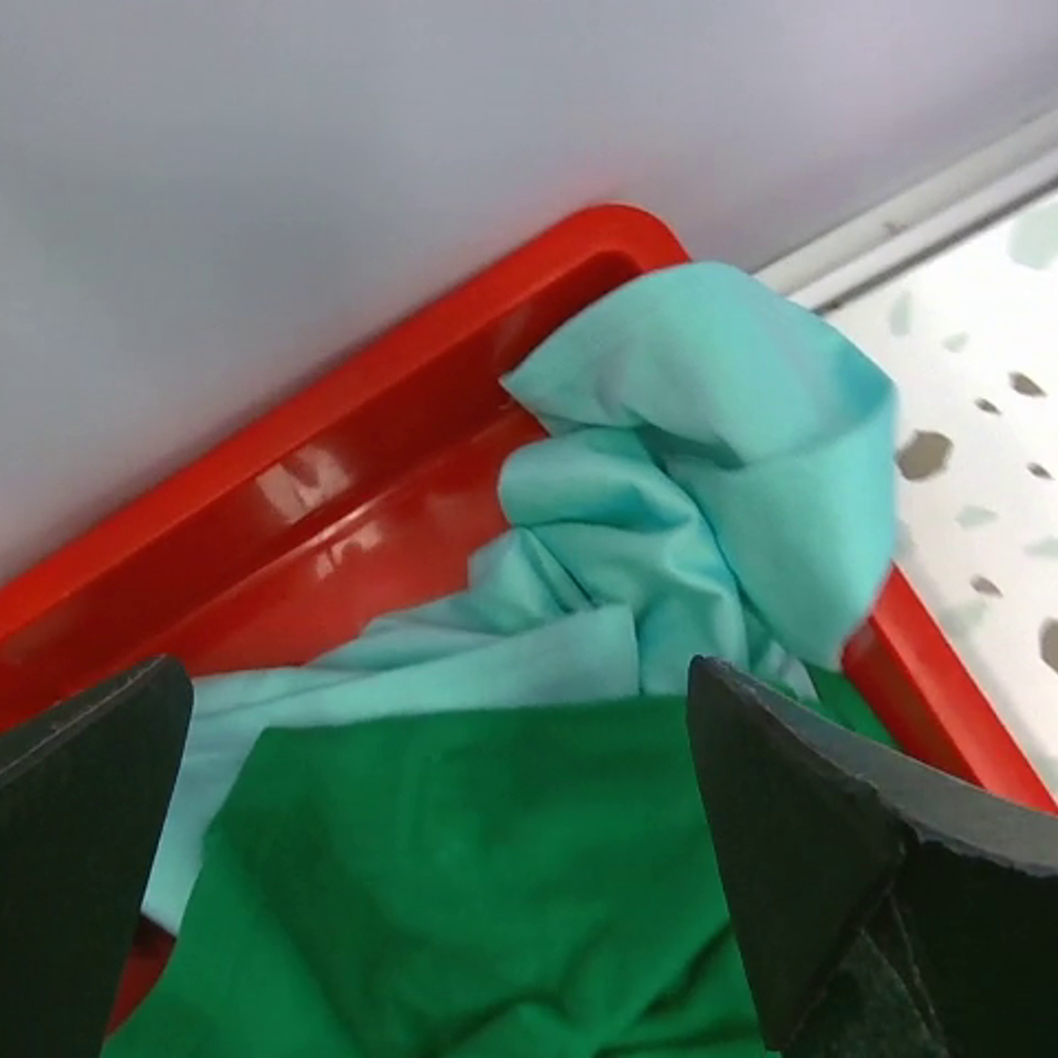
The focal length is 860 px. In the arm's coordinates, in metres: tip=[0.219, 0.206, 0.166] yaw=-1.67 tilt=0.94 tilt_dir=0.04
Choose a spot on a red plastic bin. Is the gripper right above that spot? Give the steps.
Red plastic bin: at (338, 512)
Spot straight below the gripper: (521, 649)
Offset right in the picture ≈ -0.069 m
Offset up in the picture ≈ 0.046 m
Picture right, in the arm's axes = (cos(yaw), sin(yaw)) = (cos(-1.67), sin(-1.67)) = (-0.099, -0.995)
Picture up, in the arm's axes = (-sin(yaw), cos(yaw)) = (0.995, -0.099)
Move = offset right × picture right + offset up × picture up = -0.069 × (-0.099, -0.995) + 0.046 × (0.995, -0.099) = (0.053, 0.064) m
Target = tip + move = (0.219, 0.206) + (0.053, 0.064) = (0.272, 0.270) m
Length of the move = √(0.053² + 0.064²) = 0.083 m
Lined up (within 0.02 m)? 0.083 ≥ 0.02, so no
